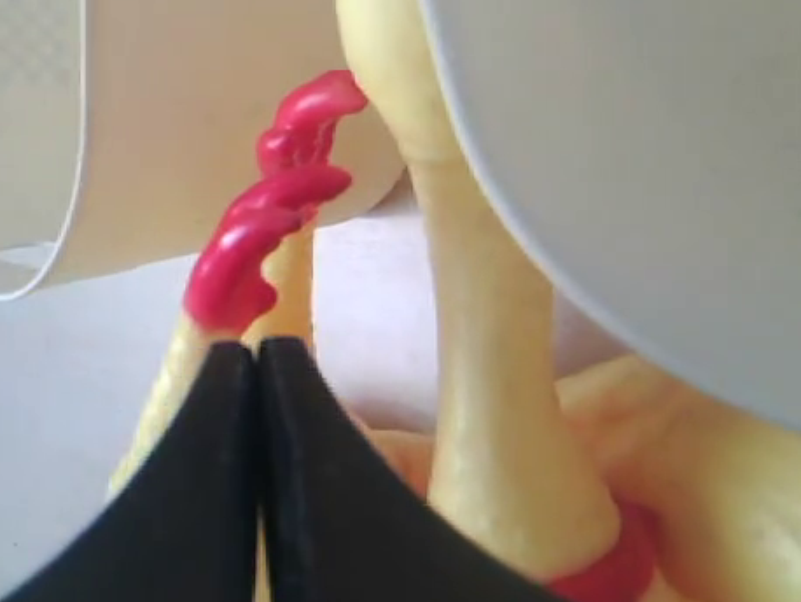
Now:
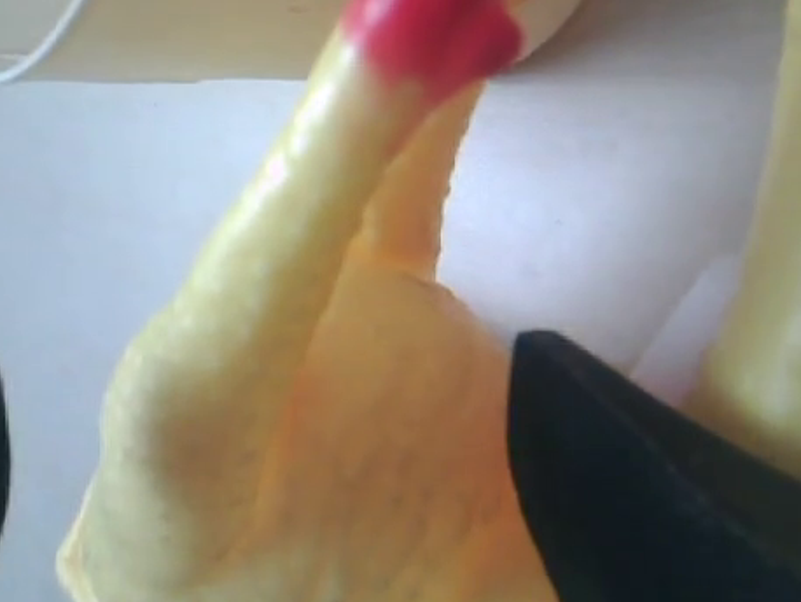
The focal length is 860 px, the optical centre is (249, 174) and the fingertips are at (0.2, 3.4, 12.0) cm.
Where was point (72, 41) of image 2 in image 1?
[56, 269]
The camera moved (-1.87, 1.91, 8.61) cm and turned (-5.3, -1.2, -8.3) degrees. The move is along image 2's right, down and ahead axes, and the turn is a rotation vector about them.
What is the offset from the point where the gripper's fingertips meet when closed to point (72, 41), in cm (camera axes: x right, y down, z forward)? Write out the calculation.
In image 1: (56, 269)
Lens distortion: small
With the camera's turn undone = (56, 269) rotated by (5.3, 1.2, 8.3) degrees = (70, 162)
Parallax in y = 162 - 41 = 121 px
Pixels from centre = 162 - 174 = -12 px
Depth = (focal length * move down - pixels from centre * move ahead) / parallax = (860 * 1.91 - (-12) * 8.61) / 121 = (1642.6 - (-103.32)) / 121 = 1745.92 / 121 = 14.4 cm
Right of the camera = (x - centre x) * depth / focal length = (72 - 249) * 14.4 / 860 = -3.0 cm
Down from the camera = (y - centre y) * depth / focal length = (41 - 174) * 14.4 / 860 = -2.2 cm
Offset = (right, down, depth) - fingertips = (-3.0, -2.2, 14.4) - (0.2, 3.4, 12.0) = (-3.2, -5.6, 2.4) cm
Between the fingers? no
